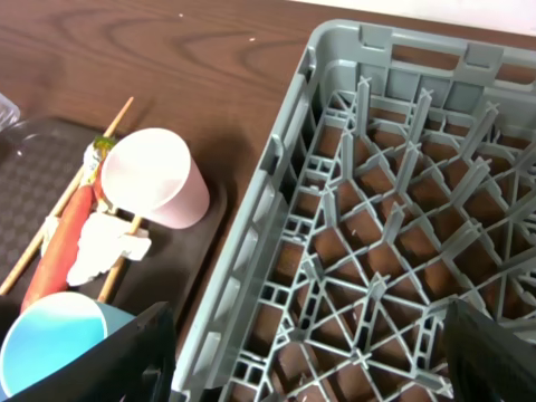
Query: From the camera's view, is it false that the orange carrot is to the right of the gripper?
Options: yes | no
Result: yes
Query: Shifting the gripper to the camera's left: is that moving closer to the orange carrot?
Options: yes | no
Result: yes
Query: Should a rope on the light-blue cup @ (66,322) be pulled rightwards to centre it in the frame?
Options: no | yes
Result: yes
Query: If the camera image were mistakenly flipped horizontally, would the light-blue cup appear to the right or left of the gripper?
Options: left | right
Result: right
